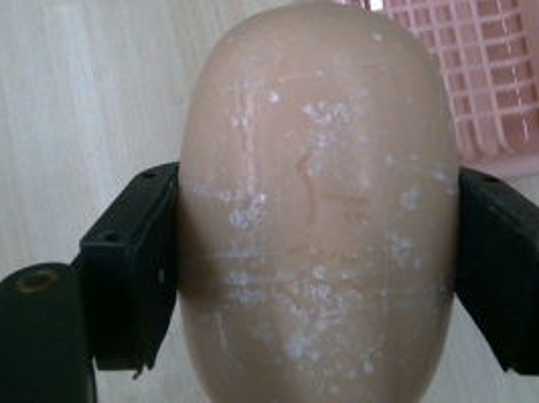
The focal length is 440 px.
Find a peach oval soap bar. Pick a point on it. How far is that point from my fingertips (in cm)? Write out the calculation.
Where the fingertips would meet: at (303, 185), depth ≈ 11.2 cm
Peach oval soap bar: at (319, 205), depth ≈ 7.0 cm
Ahead = object depth − fingertip depth = 7.0 − 11.2 = -4.2 cm
Right of the fingertips ≈ -0.1 cm
Down from the fingertips ≈ 0.1 cm
Distance = √(ahead² + right² + down²) = √((-4.2)² + (-0.1)² + 0.1²) = 4.2 cm
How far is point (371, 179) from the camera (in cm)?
7.0
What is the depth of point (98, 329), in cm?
6.8
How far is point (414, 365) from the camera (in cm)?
7.4
